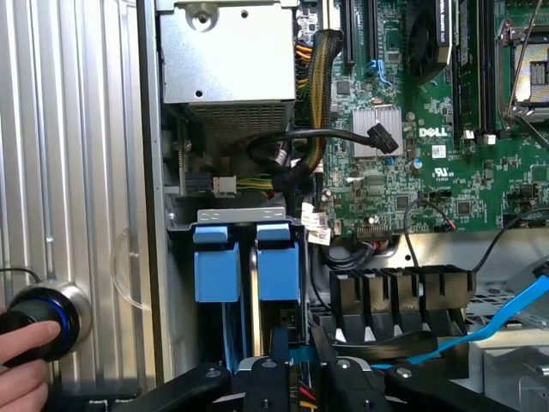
quick check: pixel (73, 84) or pixel (373, 293) closer to cam?
Answer:
Pixel (373, 293) is nearer.
Please compute the straight-line distance between pixel (73, 84) and the round knob at (43, 312).
Answer:
Roughly 22 cm.
What distance separates the round knob at (43, 312) from the camera?
Answer:
29 cm.
How far into the scene is pixel (162, 194), counting from the camera?
Answer:
Roughly 16 cm.
